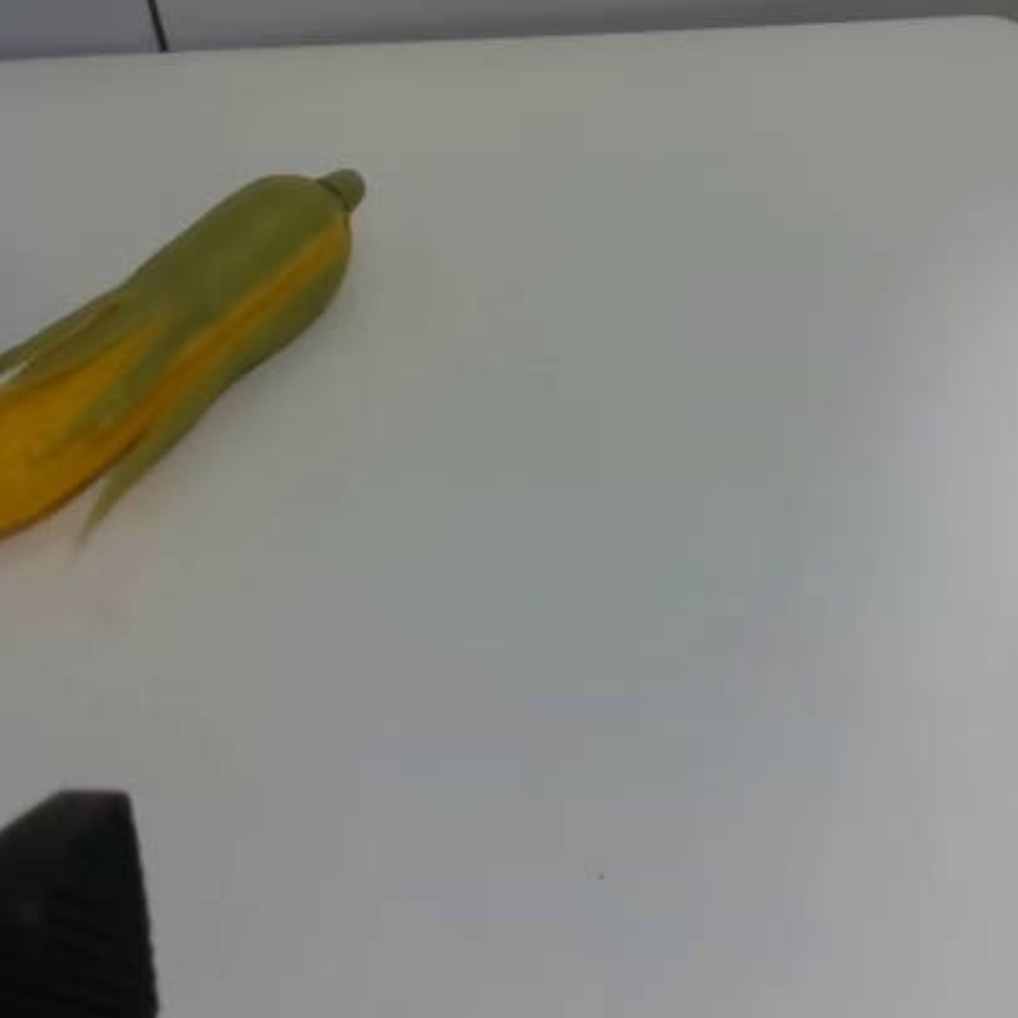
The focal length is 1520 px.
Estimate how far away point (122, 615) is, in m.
0.467
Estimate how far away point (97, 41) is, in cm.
67.3
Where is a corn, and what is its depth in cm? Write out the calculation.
Location: (130, 352)
Endpoints: (92, 301), (183, 434)
Size in pixels = √((183 − 92)² + (434 − 301)²) = 161 px
Real size ≈ 5.2 cm
Depth = focal length × real size ÷ size in pixels = 1520 × 5.2 ÷ 161 = 49.1 cm
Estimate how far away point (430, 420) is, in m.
0.526
